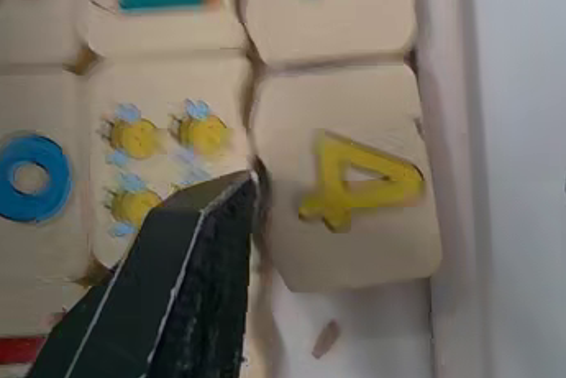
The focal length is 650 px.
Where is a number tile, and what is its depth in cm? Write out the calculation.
Position in the image: (338, 138)
Edge pixels: (329, 69), (359, 284)
Apparent span = √((359 − 329)² + (284 − 69)²) = 217 px
Physical span ≈ 3.7 cm
Depth = focal length × physical span / apparent span = 650 × 3.7 / 217 = 11.1 cm
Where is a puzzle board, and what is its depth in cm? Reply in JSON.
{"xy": [151, 10], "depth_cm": 10.9}
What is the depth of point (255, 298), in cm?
11.0
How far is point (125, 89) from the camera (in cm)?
10.9
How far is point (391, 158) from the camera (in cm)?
10.9
